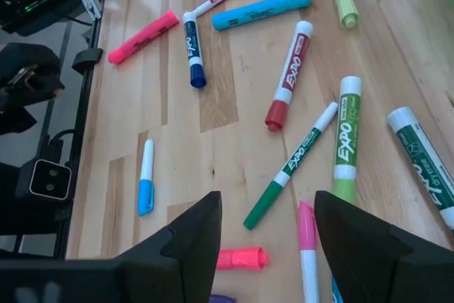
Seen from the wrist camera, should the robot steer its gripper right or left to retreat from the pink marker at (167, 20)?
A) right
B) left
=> A
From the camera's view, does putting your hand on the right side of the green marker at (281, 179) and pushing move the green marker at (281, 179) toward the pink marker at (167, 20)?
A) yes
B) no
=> A
